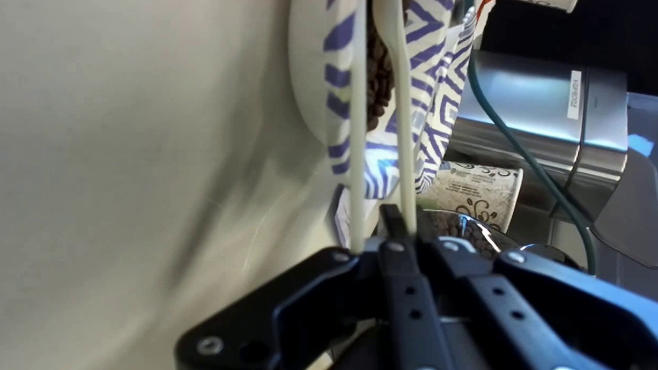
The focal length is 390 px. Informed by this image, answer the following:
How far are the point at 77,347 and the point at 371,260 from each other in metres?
0.084

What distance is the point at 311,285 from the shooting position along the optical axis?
10.5 cm

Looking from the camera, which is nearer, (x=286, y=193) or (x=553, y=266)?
(x=553, y=266)

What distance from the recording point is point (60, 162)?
8.2 cm

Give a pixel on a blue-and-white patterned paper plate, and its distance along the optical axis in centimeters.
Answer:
(340, 106), 11.6 centimeters

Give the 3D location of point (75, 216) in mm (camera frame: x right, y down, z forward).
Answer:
(-57, 7, 88)

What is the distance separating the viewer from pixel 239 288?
0.537ft

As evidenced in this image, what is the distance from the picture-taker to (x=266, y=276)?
0.603ft

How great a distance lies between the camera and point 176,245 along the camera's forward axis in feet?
0.398

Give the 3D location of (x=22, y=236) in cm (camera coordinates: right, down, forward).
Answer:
(-6.2, 1.0, 7.9)

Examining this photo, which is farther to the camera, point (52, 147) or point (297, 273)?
point (297, 273)

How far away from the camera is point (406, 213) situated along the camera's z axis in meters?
0.150

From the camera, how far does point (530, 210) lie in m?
0.531

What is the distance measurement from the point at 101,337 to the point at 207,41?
0.085 metres

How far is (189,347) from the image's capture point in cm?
8.2

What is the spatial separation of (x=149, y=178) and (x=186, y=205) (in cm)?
1.8

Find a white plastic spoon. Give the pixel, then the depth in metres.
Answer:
[404, 102], 0.149 metres

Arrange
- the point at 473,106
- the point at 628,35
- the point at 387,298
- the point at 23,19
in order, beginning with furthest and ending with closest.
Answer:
the point at 628,35 → the point at 473,106 → the point at 387,298 → the point at 23,19

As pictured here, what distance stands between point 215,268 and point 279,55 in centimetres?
8.1
